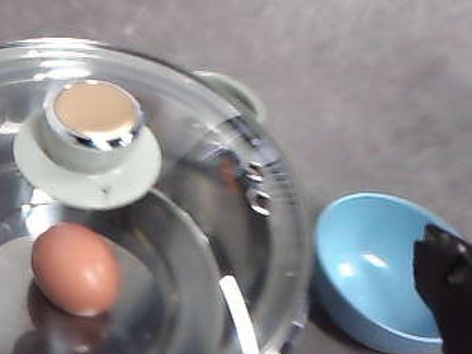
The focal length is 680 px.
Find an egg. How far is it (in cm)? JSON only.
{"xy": [76, 265], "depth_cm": 38.7}
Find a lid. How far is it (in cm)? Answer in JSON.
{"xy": [92, 143], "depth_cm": 31.6}
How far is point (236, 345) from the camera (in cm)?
31.5
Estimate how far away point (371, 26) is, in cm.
79.3
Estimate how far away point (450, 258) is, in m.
0.119
